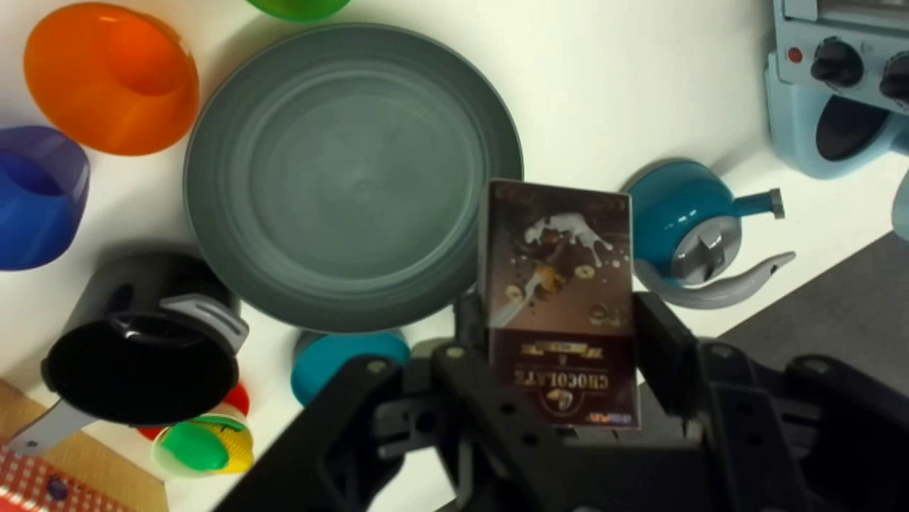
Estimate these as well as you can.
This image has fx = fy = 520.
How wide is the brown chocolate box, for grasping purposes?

4.4 cm

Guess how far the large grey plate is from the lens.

42.2 cm

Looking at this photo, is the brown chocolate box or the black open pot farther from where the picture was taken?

the black open pot

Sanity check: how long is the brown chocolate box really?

7.0 cm

